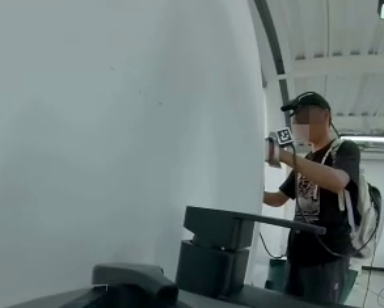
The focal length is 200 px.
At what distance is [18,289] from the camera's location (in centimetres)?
6.0

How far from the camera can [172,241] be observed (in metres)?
0.197

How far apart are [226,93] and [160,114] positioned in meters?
0.237

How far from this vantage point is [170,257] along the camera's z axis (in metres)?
0.193

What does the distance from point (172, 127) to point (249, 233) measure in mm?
127

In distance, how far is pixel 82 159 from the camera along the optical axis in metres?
0.111

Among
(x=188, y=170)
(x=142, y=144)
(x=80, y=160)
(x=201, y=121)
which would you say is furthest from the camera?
(x=201, y=121)

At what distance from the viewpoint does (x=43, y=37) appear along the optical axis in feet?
0.304

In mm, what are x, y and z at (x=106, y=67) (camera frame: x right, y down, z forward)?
(-59, -67, 137)

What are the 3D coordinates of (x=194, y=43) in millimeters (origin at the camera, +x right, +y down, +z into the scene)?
(10, -163, 293)

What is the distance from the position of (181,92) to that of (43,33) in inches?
6.37

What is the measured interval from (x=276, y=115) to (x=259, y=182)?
1.916 meters

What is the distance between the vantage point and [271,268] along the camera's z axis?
4.610 ft

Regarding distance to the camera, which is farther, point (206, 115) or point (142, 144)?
point (206, 115)

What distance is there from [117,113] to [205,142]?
16.1 centimetres

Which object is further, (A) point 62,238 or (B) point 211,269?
(B) point 211,269

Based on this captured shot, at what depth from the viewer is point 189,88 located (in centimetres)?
25.7

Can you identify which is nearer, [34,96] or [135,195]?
[34,96]

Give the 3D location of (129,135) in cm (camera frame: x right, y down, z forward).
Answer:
(-4.8, -1.6, 15.1)

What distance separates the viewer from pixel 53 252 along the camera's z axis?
0.083m

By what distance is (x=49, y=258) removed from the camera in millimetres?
80

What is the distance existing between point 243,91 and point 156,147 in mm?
423

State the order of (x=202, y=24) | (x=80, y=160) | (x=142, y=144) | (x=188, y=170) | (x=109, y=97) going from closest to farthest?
1. (x=80, y=160)
2. (x=109, y=97)
3. (x=142, y=144)
4. (x=188, y=170)
5. (x=202, y=24)
